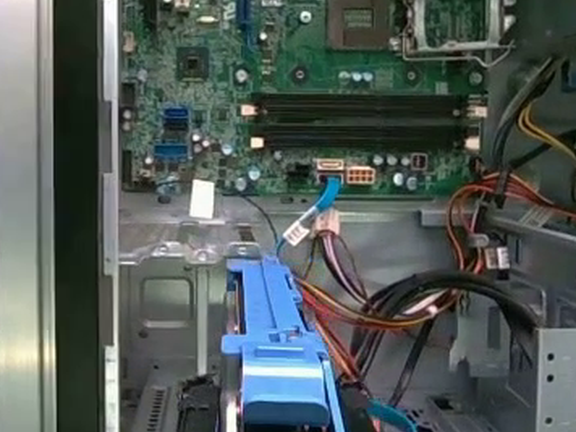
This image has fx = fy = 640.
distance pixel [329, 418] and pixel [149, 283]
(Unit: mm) Around 328 millimeters.
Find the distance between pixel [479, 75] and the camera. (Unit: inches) Around 17.1 inches.
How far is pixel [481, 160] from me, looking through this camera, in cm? Around 43.3 centimeters.
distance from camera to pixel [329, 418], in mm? Around 133 millimeters.
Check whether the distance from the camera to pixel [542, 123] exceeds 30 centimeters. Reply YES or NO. YES.
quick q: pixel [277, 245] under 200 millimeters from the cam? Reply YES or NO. NO.
